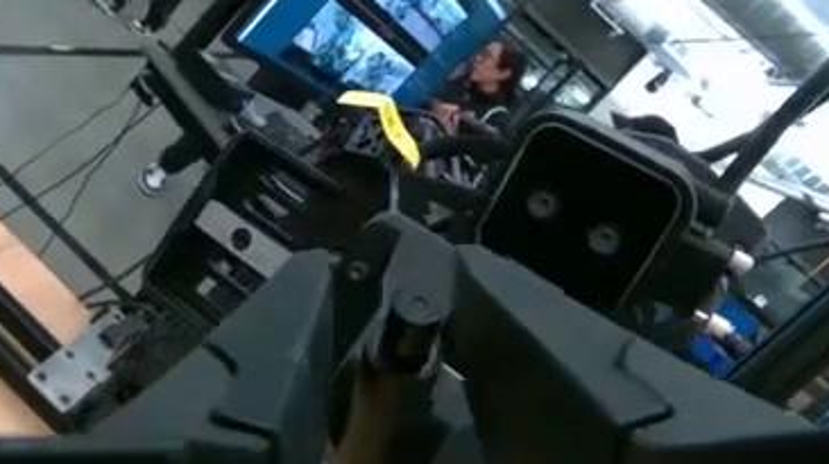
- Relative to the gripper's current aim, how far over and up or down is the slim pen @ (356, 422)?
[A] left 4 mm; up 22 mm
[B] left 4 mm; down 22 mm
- B
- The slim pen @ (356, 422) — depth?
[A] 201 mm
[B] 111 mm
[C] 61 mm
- B
